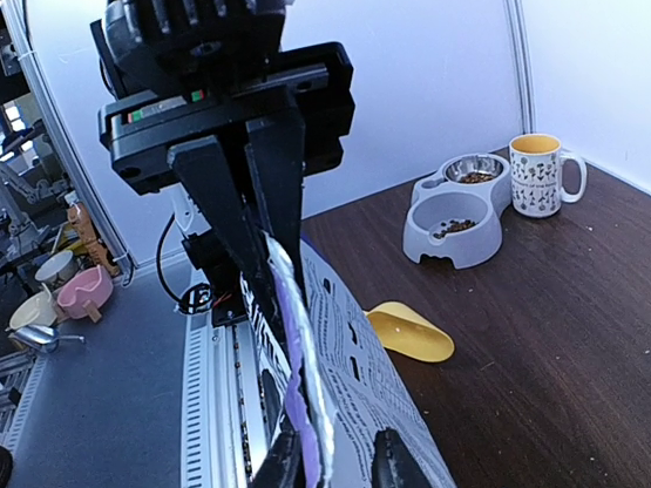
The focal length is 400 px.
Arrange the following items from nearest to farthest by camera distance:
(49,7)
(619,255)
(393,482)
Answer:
(393,482)
(619,255)
(49,7)

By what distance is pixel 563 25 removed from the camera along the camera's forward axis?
63.1cm

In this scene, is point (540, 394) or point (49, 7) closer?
point (540, 394)

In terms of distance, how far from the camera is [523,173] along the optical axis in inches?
22.29

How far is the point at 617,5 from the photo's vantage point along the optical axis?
47.9 cm

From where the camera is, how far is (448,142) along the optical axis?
0.872m

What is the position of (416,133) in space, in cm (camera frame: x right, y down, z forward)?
(20.2, -24.5, 84.3)

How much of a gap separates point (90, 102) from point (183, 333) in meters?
0.477

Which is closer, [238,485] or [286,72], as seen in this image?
[286,72]

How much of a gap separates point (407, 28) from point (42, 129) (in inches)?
31.44

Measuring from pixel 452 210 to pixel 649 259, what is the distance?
33.6 cm

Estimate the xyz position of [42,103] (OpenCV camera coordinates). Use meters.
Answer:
(-0.557, -0.270, 0.612)

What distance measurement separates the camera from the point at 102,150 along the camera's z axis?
69.8 cm

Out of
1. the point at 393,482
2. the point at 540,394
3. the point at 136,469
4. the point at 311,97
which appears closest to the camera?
the point at 393,482

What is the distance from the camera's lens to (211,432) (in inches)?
17.04

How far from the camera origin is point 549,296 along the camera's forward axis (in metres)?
0.461

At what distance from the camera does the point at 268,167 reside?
135mm

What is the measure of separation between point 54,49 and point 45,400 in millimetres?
643

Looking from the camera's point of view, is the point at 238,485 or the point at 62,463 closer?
the point at 238,485

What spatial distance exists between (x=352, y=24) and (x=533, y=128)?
20.65 inches

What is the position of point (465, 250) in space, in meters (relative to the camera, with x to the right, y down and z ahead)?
(0.200, 0.010, 0.549)

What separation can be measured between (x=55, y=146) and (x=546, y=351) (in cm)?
89.4

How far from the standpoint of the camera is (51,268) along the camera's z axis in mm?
801
